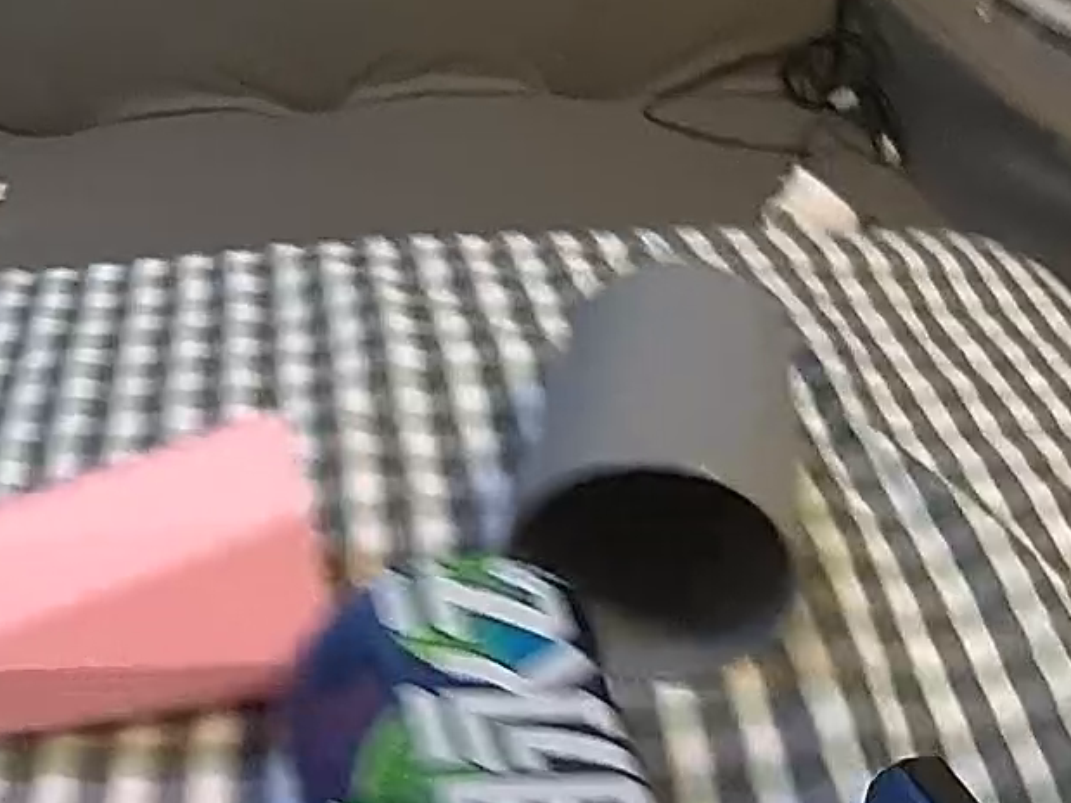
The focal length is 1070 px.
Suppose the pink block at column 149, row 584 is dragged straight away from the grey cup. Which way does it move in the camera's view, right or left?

Left.

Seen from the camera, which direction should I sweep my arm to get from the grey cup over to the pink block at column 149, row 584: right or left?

Left.

